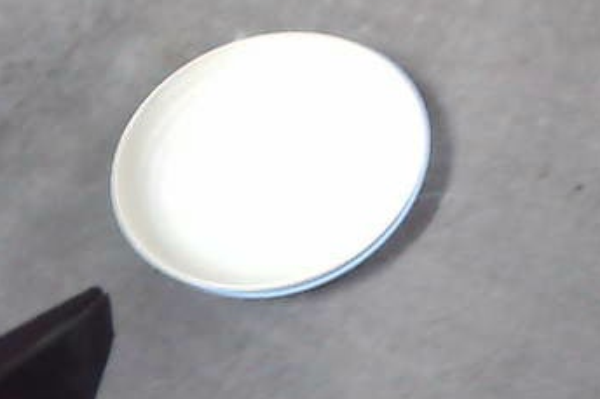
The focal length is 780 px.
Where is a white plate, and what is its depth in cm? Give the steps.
Position in the image: (271, 164)
Endpoints: (114, 163), (426, 163)
Size in the image = 426 − 114 = 312 px
Physical size ≈ 21.7 cm
Depth = focal length × physical size / size in the image = 780 × 21.7 / 312 = 54.2 cm
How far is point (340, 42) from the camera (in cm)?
56.2
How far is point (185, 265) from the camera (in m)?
0.493
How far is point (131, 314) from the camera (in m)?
0.499
